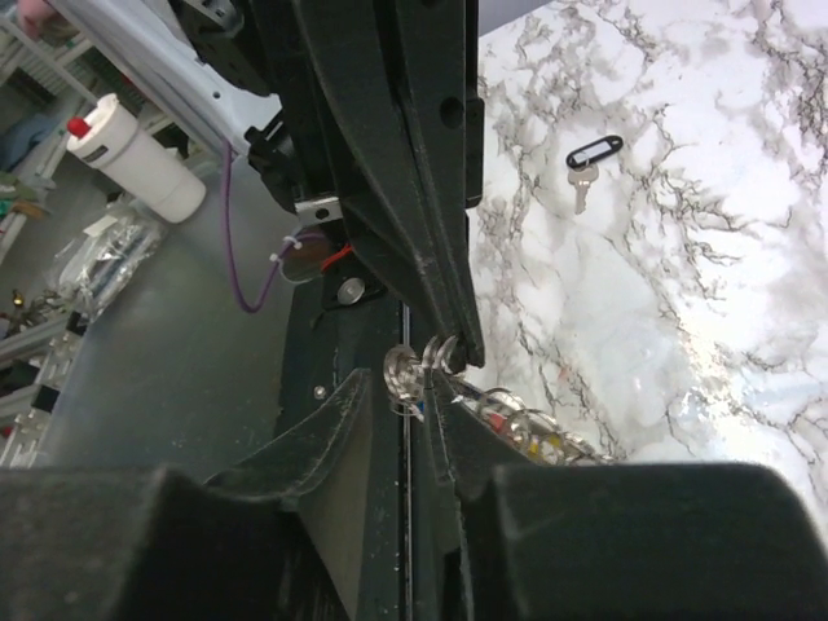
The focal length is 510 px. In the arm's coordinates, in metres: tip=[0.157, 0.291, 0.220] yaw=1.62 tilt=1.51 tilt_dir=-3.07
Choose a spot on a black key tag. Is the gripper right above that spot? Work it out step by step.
Black key tag: at (604, 148)
Spot straight below the gripper: (561, 530)
Gap right in the picture ~ 0.094 m
Gap up in the picture ~ 0.296 m
Picture right, in the arm's axes = (cos(yaw), sin(yaw)) = (cos(1.62), sin(1.62)) = (-0.049, 0.999)
Picture up, in the arm's axes = (-sin(yaw), cos(yaw)) = (-0.999, -0.049)
Move = gap right * picture right + gap up * picture up = 0.094 * (-0.049, 0.999) + 0.296 * (-0.999, -0.049) = (-0.300, 0.079) m
Target = tip + move = (0.157, 0.291) + (-0.300, 0.079) = (-0.143, 0.370) m
Distance to move = sqrt((-0.300)**2 + 0.079**2) = 0.310 m
Lined up (within 0.02 m)? 0.310 >= 0.02, so no
